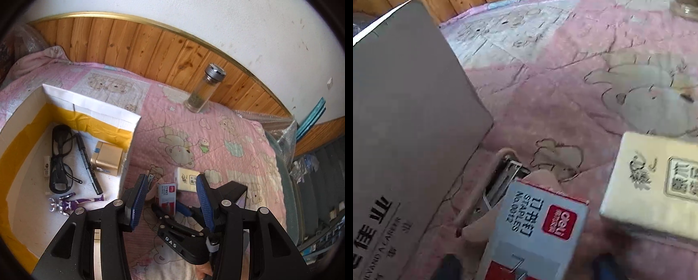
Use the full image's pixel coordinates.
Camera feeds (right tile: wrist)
What is the distance between the bed quilt @ (670, 40) and the staple box @ (528, 258), measured point to point in cm? 25.4
Report the depth value at the spot at (532, 175). (in cm) 12.8
Report the depth value at the staple box @ (528, 258). (in cm) 9.2
What's the spatial distance between the spot at (689, 264) and the spot at (532, 175) in cm? 9.4
Can you tell how far the bed quilt @ (670, 40) is from the camera in cm? 22.0
